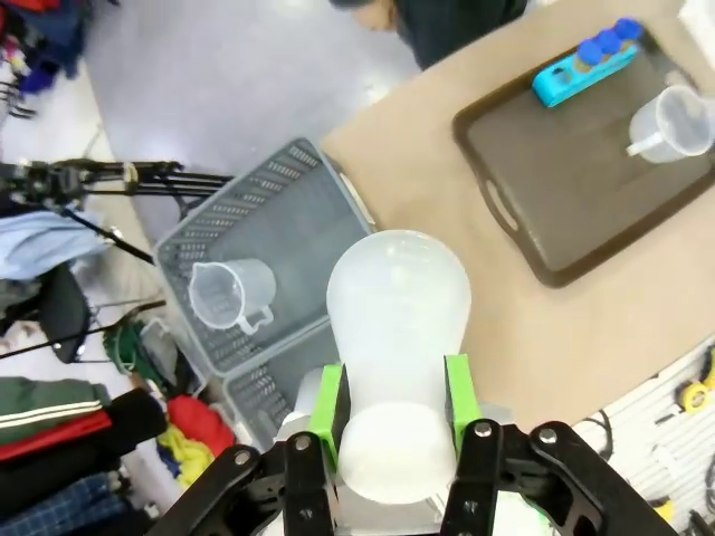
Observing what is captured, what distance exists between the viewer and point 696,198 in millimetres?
449

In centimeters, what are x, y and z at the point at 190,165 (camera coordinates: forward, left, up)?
(168.7, 76.7, 49.1)

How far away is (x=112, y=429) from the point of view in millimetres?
1166

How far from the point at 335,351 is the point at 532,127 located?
1.504ft

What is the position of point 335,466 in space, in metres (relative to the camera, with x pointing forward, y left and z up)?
(0.113, 0.007, -0.058)

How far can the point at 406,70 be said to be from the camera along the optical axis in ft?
4.649

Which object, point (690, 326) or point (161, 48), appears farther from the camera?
point (161, 48)

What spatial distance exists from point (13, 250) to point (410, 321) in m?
1.838

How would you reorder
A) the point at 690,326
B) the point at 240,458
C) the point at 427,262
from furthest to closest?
the point at 690,326
the point at 427,262
the point at 240,458

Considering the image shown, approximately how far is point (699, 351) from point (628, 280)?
13.10 inches

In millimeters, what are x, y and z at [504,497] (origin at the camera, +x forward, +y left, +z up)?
(730, -305, -472)

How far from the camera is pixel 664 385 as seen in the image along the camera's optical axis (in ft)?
2.078

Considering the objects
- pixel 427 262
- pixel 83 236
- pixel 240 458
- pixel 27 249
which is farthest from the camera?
pixel 83 236

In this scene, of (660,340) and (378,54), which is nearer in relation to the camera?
(660,340)

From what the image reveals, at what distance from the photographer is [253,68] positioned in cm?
156.8

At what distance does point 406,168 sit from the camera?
0.588 meters

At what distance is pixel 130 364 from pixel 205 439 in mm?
498

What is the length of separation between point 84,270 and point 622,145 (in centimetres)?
241.9

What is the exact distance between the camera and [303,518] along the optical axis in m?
0.079

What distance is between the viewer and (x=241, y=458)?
0.104m

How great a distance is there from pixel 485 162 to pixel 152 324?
1.627m

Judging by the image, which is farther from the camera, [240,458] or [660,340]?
[660,340]

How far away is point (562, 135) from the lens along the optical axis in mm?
519
